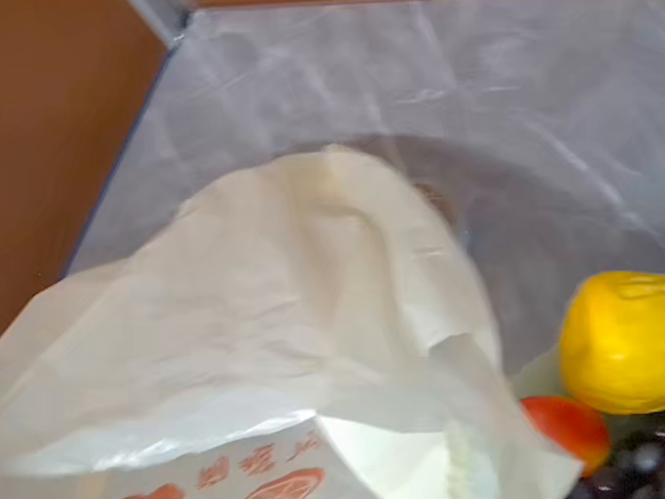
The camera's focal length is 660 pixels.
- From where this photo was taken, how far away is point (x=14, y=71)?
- around 0.74 m
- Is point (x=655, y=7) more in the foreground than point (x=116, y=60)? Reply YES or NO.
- YES
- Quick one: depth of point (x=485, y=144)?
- around 0.57 m
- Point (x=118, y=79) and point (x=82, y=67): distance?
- around 0.05 m
